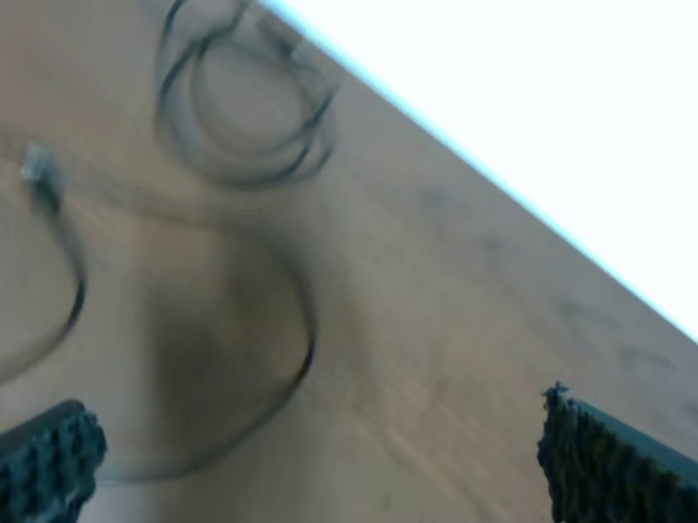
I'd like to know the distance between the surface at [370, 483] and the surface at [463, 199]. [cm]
~31.5 centimetres
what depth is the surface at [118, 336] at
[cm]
~30.8 centimetres
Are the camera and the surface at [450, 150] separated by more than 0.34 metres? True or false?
True
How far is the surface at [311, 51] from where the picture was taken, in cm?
~52.1 centimetres
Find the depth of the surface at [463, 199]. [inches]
~20.8 inches
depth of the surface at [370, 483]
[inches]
~13.6 inches
